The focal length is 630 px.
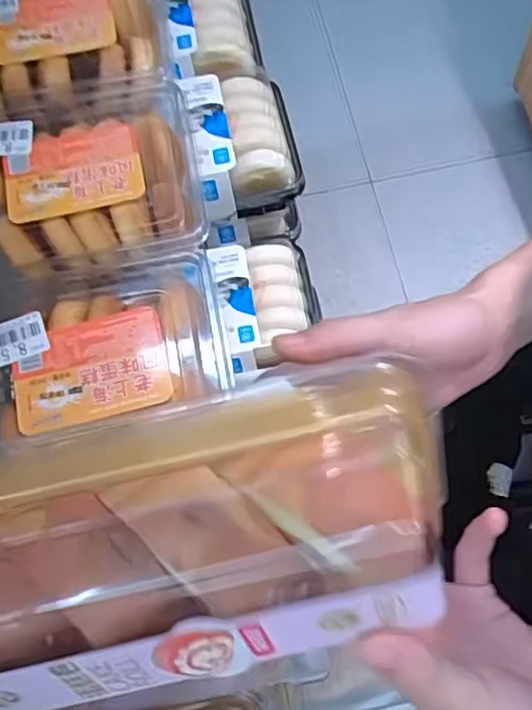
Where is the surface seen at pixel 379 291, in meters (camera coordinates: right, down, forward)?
(0.285, -0.157, 1.576)

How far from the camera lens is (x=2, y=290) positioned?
45.0 cm

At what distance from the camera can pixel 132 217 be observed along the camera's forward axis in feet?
1.52

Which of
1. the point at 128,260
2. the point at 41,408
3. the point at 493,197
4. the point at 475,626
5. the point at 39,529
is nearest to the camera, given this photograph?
the point at 39,529

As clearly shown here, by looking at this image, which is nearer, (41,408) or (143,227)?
(41,408)

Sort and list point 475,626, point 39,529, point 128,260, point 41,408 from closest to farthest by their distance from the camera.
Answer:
point 39,529, point 475,626, point 41,408, point 128,260

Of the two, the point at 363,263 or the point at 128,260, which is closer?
the point at 128,260

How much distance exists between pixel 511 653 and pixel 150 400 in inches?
9.85

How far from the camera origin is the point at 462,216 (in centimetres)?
154.2

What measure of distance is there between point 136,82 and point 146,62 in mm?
23

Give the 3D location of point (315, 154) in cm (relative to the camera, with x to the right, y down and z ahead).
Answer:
(11.7, -46.7, 149.0)

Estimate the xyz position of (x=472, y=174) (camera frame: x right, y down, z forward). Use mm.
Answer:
(494, -432, 1499)

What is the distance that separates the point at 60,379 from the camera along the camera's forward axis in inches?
16.42

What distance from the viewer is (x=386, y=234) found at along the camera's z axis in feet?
5.09

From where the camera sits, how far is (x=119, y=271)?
45.4 cm

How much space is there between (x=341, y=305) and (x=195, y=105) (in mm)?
933

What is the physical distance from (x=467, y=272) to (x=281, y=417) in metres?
1.48

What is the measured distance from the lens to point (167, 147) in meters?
0.49

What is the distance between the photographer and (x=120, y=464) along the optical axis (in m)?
0.23

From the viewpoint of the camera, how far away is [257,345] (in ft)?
2.20

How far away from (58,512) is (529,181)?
154.5 cm

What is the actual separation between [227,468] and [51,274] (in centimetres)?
28.9
